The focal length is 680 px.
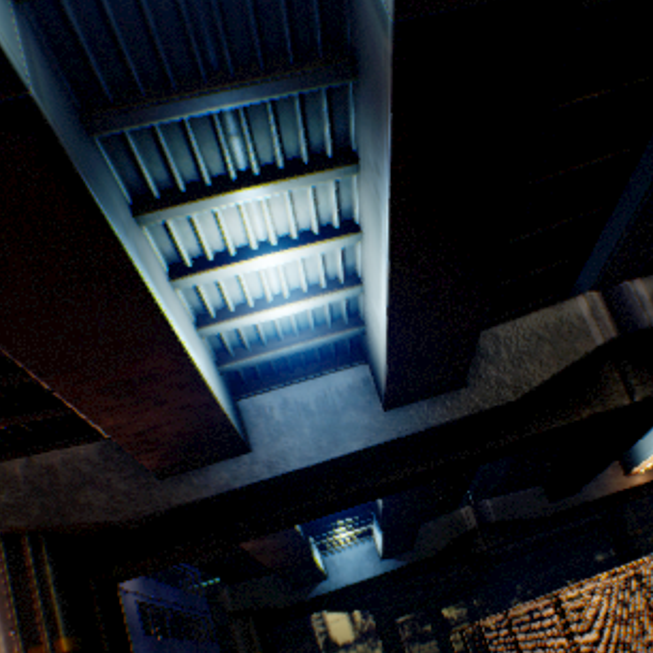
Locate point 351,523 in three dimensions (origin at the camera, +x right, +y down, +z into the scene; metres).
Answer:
(1.22, 10.13, 33.92)

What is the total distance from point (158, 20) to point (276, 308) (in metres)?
5.97

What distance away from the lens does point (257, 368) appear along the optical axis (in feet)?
52.9

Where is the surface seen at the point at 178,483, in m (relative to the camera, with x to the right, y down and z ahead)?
(-3.34, 3.67, 15.95)

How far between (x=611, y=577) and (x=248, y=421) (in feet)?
42.0

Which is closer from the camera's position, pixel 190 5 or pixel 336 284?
pixel 190 5

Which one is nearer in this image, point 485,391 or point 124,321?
point 124,321

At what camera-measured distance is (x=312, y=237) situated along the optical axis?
12348mm

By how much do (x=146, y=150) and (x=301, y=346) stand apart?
20.1 ft

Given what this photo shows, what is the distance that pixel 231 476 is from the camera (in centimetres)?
1593

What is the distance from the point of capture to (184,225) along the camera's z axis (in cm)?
1152

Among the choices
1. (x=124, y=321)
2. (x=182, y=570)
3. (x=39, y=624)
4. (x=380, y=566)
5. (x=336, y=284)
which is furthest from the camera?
(x=182, y=570)

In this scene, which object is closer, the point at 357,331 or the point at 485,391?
the point at 357,331

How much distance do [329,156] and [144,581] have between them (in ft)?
90.7

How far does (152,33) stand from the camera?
27.9ft

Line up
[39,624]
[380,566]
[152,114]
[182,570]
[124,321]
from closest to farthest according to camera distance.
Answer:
1. [152,114]
2. [124,321]
3. [39,624]
4. [380,566]
5. [182,570]

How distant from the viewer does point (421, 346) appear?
13.9 m

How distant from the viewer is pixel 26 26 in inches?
306

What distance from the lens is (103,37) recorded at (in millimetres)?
8579

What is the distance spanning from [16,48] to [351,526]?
98.8ft

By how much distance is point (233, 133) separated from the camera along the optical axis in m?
10.2

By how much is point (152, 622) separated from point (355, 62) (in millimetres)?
31719

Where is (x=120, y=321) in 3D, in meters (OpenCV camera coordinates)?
(-2.79, 0.03, 10.28)
